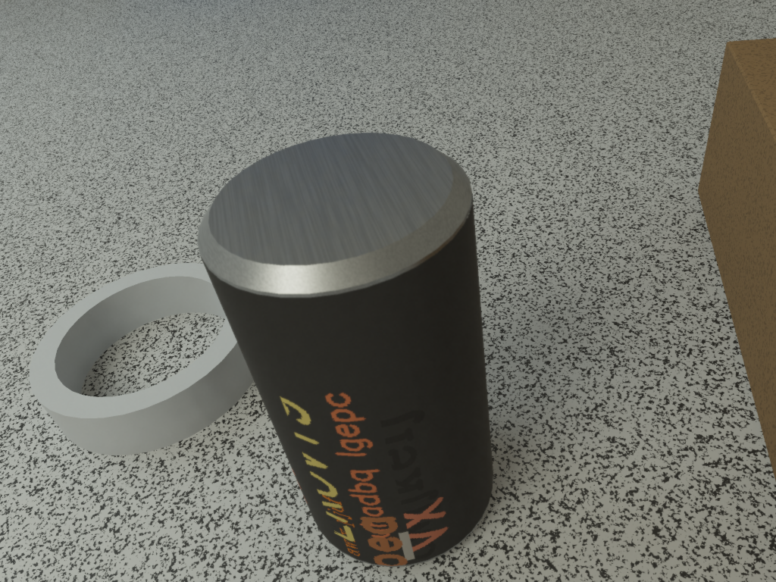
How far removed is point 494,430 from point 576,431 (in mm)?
30

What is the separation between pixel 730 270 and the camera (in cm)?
26.2

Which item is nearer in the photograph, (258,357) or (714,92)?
(258,357)

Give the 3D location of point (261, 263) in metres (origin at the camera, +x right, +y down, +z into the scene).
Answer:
(-0.026, -0.006, 0.126)

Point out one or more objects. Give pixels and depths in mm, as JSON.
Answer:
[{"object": "can", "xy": [363, 335], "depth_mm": 131}]

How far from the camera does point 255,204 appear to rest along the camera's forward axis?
0.476 ft

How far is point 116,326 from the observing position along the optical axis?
1.002 ft

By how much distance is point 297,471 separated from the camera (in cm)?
18.2

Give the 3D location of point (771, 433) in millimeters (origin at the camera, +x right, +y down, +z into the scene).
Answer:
(128, 48, 205)

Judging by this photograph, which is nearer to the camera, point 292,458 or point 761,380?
point 292,458

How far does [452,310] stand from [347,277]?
30mm

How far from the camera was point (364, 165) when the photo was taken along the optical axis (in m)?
0.15

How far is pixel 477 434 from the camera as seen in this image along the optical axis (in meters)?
0.18

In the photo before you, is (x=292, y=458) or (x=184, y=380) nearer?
(x=292, y=458)

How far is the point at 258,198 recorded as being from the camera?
14.7 cm

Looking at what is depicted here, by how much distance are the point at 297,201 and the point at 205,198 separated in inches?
11.29

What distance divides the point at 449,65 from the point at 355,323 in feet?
1.47

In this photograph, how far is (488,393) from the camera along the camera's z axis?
9.73 inches
